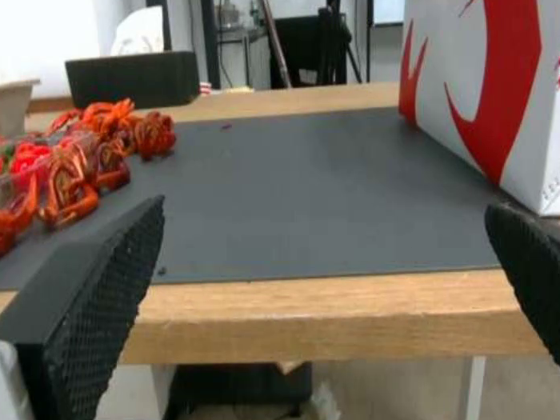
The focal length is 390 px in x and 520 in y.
Q1. For the surface at (47,418) and the surface at (182,256), whose distance to the camera is larger?
A1. surface at (182,256)

Q2. checking depth order, the takeout bag at (546,54) or the surface at (278,396) nearer the camera?
A2. takeout bag at (546,54)

Q3. Which is nearer to the camera, would you say: the surface at (520,261) or the surface at (236,381)?
A3. surface at (520,261)

